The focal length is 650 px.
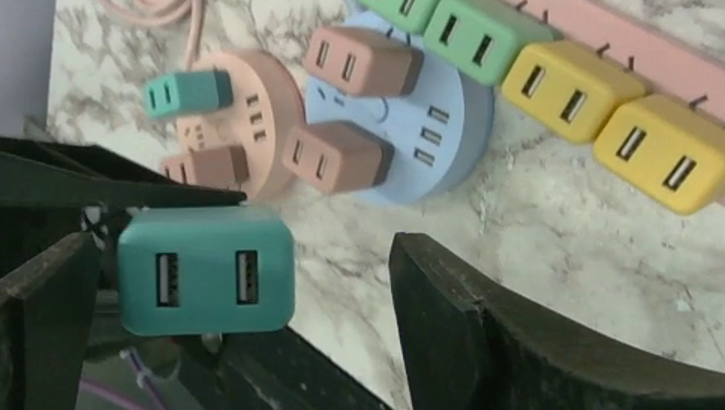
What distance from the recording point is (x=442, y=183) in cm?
34.7

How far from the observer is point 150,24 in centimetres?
50.0

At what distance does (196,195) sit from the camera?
0.181 m

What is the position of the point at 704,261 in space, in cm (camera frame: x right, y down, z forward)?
(14.5, 2.3, 30.1)

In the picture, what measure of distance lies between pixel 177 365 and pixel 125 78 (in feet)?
0.871

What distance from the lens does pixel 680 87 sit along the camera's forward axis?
268mm

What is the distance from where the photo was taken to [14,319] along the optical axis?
0.093 meters

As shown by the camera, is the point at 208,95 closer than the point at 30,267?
No

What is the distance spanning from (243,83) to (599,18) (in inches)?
8.97

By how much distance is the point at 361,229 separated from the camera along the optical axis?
418mm

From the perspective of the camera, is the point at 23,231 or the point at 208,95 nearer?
the point at 23,231

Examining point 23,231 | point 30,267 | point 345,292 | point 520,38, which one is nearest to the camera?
point 30,267

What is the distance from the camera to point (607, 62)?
0.268 m

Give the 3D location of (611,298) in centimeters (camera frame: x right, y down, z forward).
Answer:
(11.7, 4.4, 32.9)

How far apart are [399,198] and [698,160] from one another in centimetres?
16.0

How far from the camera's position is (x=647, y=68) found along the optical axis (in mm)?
273

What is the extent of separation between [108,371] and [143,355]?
2.73 inches

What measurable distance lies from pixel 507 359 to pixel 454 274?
31mm

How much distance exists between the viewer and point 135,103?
0.560 metres

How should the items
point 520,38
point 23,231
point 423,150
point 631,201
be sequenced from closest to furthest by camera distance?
point 23,231 < point 520,38 < point 631,201 < point 423,150

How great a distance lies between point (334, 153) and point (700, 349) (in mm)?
184

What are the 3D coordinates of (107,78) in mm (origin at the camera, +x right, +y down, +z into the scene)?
(-243, -120, 586)

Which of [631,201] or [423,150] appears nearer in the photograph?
[631,201]
